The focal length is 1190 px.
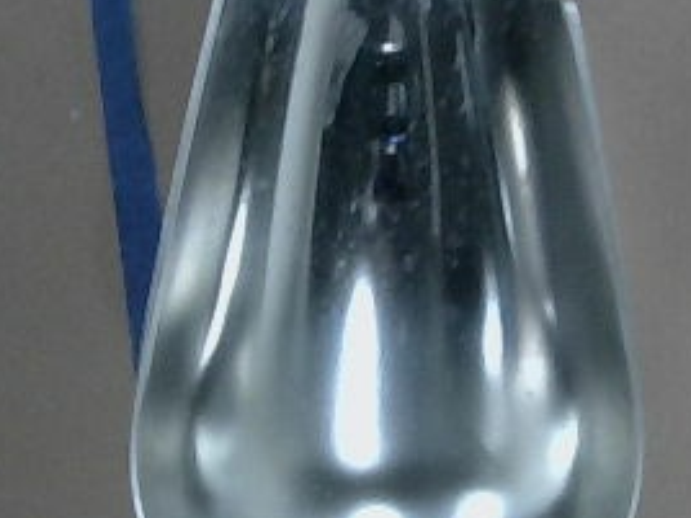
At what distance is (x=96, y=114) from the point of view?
25.5 centimetres

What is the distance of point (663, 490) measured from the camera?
27.5 cm

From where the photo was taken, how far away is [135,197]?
0.259 m

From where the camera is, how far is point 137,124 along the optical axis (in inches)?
10.06

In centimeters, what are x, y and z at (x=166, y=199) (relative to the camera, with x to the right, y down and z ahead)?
(-3.8, -1.3, 25.8)

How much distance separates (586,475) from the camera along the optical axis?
24.0 centimetres

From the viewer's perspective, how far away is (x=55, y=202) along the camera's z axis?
258 mm

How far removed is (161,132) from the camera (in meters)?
0.256

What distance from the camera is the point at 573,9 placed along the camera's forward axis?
0.250m

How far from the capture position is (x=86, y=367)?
265 millimetres

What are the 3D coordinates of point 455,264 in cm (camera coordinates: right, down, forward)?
(2.1, 0.1, 23.3)

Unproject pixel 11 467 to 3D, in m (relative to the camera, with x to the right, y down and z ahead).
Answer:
(-0.074, 0.047, 0.269)
